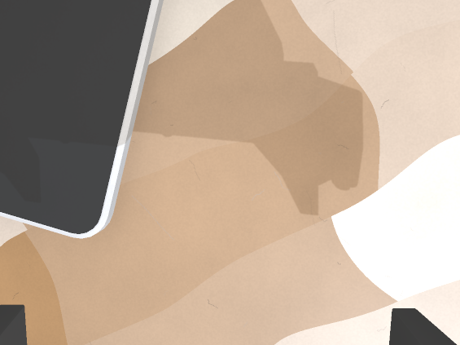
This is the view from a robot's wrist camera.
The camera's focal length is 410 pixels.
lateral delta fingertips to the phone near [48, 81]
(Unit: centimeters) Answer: left: 5.5
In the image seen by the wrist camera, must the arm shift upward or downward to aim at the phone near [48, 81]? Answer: up
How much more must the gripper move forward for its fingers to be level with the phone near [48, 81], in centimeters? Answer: 5.4
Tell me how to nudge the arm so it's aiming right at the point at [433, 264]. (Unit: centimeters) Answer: right: 7.4; up: 0.0
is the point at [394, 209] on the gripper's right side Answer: yes
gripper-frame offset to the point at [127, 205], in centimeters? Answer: left: 2.9; up: 1.6; forward: 5.4
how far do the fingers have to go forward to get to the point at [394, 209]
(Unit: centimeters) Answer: 4.2
